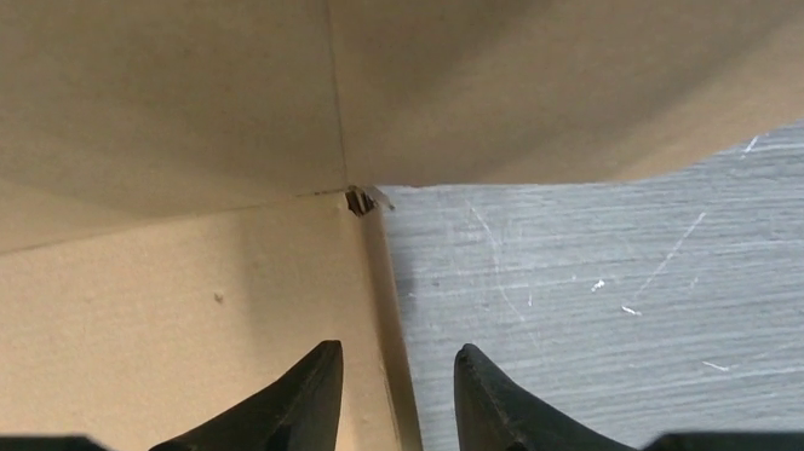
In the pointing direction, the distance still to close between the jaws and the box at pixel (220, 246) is 1.5 inches.
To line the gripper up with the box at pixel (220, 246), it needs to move 2.2 inches to the left.
